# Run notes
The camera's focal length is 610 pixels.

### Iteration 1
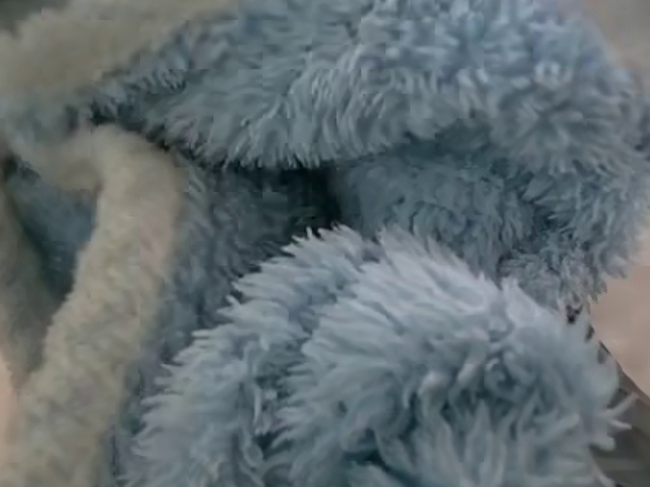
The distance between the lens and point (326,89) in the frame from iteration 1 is 63 mm.

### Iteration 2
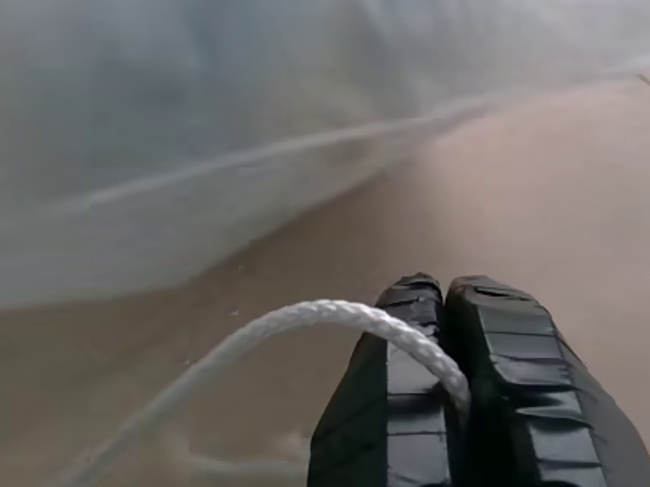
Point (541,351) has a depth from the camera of 66 mm.

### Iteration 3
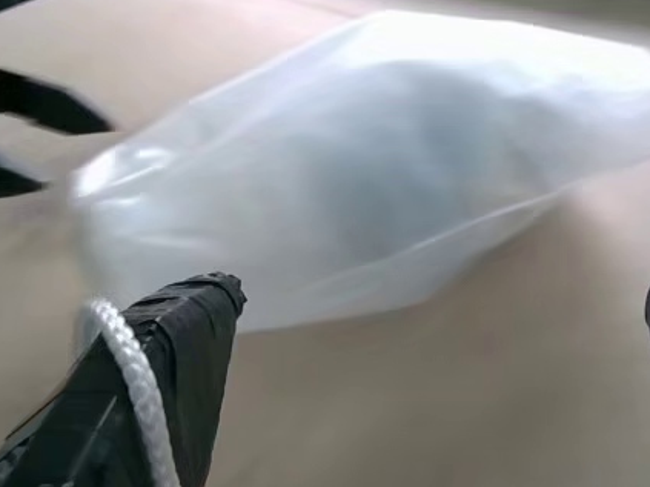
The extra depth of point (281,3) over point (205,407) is 422 mm.
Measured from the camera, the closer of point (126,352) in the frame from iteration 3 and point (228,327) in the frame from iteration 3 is point (126,352) in the frame from iteration 3.
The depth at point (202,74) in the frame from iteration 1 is 68 mm.
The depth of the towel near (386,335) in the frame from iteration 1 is 55 mm.
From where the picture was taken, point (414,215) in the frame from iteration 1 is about 67 mm away.
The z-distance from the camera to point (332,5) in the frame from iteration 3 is 483 mm.
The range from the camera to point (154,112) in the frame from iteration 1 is 72 mm.
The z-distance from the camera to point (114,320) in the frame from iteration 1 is 64 mm.
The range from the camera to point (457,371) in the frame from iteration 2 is 68 mm.
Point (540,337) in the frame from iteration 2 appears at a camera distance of 69 mm.
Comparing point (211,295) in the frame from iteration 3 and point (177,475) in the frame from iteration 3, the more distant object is point (211,295) in the frame from iteration 3.
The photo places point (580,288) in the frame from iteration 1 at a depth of 68 mm.
